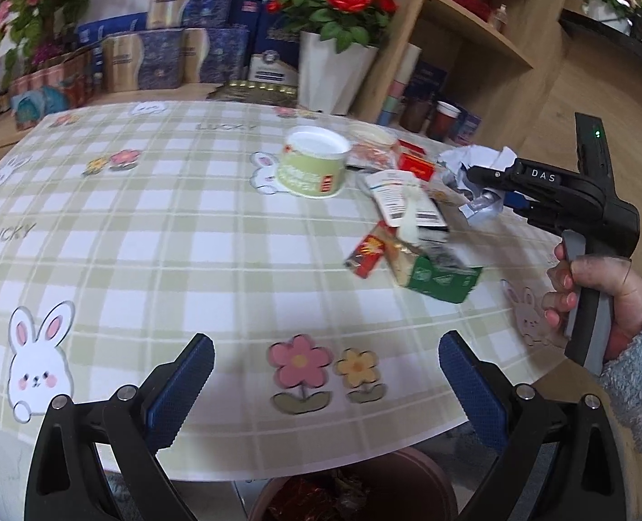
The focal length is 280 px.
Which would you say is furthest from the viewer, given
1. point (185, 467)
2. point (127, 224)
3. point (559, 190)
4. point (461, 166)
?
point (461, 166)

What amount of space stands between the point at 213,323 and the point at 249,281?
1.76 inches

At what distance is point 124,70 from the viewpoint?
1.500 feet

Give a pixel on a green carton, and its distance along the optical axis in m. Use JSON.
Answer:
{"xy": [440, 277], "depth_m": 0.220}

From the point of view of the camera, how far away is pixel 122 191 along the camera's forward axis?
0.232 m

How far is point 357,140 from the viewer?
17.14 inches

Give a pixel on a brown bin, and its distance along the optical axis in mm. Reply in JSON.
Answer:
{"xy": [417, 470], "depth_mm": 276}

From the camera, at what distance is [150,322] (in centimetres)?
16.2

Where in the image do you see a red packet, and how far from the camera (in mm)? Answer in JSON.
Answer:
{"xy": [370, 250], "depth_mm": 250}

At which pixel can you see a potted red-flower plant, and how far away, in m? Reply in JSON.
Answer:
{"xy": [336, 71], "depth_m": 0.492}

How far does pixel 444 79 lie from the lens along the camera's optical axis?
32.12 inches

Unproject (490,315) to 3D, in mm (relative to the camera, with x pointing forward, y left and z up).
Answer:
(250, -178, -59)

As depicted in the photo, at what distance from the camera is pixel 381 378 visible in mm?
181

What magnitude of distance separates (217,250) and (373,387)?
0.524 ft

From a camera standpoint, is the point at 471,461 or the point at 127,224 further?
the point at 471,461

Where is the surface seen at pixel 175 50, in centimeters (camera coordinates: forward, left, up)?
(46.6, 36.0, 51.0)

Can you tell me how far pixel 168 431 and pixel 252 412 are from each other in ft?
0.294

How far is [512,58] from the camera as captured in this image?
0.504m

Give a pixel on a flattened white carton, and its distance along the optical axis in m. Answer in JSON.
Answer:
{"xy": [399, 198], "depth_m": 0.300}

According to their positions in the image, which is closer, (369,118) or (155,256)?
(155,256)

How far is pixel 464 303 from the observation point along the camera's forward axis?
25.2cm

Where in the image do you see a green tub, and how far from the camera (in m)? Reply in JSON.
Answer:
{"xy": [313, 161], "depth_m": 0.272}

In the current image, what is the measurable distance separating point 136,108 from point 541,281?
74.3 cm
